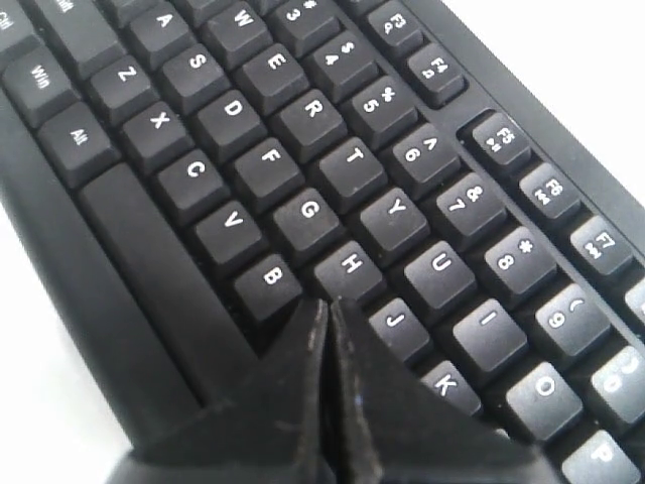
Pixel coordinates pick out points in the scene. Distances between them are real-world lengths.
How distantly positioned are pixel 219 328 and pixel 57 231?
0.055 metres

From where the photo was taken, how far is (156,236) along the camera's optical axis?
0.437 feet

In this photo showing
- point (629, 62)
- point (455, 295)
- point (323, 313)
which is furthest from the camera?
point (629, 62)

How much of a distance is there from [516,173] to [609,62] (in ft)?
0.243

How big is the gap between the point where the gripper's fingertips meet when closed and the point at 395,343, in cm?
1.7

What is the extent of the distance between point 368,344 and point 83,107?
0.358 ft

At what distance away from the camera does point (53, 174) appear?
14.3 centimetres

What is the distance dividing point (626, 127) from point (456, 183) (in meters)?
0.076

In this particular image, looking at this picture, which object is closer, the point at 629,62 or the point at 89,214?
the point at 89,214

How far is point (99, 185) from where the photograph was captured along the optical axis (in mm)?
138

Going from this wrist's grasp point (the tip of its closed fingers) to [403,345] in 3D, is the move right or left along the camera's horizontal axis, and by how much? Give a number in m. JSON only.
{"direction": "right", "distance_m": 0.019}

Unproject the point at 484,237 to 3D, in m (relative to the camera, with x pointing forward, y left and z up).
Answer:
(0.133, -0.043, -0.004)

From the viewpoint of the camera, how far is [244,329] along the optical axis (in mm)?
127

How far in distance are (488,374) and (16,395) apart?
0.414ft

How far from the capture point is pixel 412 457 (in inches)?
2.11

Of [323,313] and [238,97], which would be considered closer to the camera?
[323,313]

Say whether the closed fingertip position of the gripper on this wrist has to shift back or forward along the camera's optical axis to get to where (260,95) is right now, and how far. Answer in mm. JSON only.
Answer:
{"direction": "forward", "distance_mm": 24}

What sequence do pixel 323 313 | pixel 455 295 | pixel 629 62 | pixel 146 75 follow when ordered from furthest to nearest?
pixel 629 62 → pixel 146 75 → pixel 455 295 → pixel 323 313

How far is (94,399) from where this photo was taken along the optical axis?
0.454 feet

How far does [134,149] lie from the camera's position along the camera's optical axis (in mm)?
141

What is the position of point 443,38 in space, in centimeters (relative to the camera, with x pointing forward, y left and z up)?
(15.0, -3.7, 5.5)

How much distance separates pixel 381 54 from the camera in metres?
0.149

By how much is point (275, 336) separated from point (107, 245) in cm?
5.3

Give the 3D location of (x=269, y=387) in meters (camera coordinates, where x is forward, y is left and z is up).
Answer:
(0.075, 0.008, -0.025)

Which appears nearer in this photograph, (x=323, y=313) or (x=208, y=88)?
(x=323, y=313)

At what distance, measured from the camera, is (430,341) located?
0.124 metres

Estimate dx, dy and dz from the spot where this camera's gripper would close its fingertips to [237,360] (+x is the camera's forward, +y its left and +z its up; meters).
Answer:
(0.004, 0.023, -0.001)
